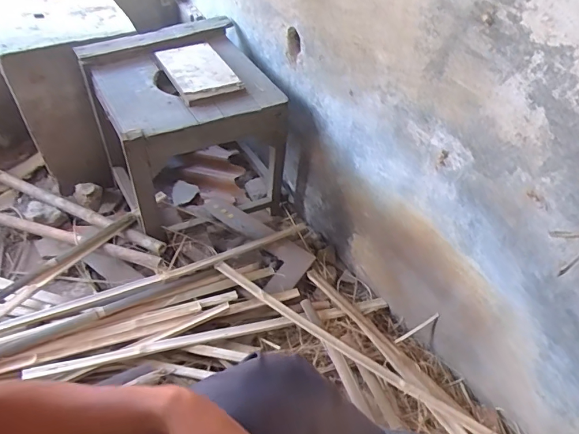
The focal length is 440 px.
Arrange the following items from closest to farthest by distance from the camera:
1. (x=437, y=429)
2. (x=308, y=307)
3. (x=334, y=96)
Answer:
(x=437, y=429) → (x=334, y=96) → (x=308, y=307)

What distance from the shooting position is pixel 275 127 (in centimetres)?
113.8

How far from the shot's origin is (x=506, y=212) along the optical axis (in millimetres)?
724

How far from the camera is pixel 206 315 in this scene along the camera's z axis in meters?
1.056

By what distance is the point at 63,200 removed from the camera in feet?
4.265

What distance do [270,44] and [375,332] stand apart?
2.660 ft

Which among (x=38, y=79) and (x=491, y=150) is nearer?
(x=491, y=150)

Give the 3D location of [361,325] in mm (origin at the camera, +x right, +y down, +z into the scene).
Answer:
(181, 273, 1098)

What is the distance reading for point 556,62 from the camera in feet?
1.884

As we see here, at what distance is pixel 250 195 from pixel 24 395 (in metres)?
1.026

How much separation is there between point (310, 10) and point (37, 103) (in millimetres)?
846

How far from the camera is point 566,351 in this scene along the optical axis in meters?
0.728

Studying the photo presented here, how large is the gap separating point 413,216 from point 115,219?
830 millimetres

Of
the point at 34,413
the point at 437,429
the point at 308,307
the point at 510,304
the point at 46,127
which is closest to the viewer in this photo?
the point at 34,413

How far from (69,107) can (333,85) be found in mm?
783

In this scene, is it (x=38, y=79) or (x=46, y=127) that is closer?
(x=38, y=79)

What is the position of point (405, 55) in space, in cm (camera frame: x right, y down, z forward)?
(21.2, -29.3, 79.5)

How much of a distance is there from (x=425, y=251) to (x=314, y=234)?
0.425m

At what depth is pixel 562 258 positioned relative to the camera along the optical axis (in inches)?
26.66

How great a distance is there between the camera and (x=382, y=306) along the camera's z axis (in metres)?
1.150

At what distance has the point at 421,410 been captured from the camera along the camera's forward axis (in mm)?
926

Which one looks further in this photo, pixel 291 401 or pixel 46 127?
pixel 46 127

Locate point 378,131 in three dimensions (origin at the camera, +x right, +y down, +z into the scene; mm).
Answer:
(194, -186, 956)
